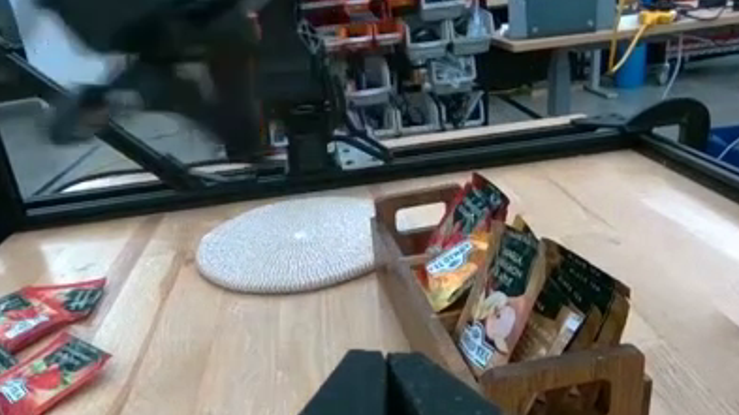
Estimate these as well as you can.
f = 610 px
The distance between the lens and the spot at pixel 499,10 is 2.179 m.
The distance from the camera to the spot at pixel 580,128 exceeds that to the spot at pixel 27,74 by 0.148 m.
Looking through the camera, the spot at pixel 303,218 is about 0.614 m away.
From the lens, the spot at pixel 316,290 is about 0.482 m away.
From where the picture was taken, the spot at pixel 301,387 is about 0.362 m away.
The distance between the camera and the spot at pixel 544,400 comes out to 0.277 m.
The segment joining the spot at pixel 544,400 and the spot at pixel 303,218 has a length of 0.375 m.
